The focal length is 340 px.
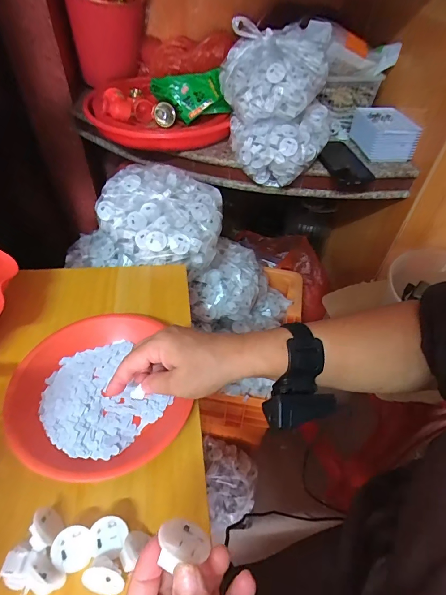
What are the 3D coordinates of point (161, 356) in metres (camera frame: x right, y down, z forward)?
(-0.058, 0.056, 0.323)

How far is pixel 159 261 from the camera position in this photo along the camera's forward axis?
562 mm

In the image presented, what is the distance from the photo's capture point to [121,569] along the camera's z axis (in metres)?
0.277

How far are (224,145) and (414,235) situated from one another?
20.46 inches

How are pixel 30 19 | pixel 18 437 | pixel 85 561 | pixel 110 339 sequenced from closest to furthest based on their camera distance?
pixel 85 561 → pixel 18 437 → pixel 110 339 → pixel 30 19

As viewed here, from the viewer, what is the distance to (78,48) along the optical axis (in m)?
0.826

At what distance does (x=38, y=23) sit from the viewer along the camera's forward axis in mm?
692

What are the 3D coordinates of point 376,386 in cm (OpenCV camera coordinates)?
(15.6, 9.0, 34.6)

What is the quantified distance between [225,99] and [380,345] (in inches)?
22.18

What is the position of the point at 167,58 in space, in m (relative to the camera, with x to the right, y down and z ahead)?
(-0.129, -0.550, 0.785)

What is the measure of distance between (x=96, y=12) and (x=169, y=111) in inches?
10.19

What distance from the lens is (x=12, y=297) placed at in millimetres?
470

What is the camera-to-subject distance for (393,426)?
0.611m

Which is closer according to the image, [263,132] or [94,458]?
[94,458]

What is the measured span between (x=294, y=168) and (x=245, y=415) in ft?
1.629

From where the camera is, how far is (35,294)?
19.02 inches

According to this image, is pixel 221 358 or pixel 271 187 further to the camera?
pixel 271 187

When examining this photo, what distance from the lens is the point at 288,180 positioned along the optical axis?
26.60 inches

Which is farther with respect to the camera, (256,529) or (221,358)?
(256,529)

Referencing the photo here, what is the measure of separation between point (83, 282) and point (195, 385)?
28.5cm

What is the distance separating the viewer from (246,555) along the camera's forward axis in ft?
2.340

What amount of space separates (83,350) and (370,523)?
1.180 ft

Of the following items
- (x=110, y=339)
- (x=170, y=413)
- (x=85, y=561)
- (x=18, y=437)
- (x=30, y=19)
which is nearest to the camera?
(x=85, y=561)
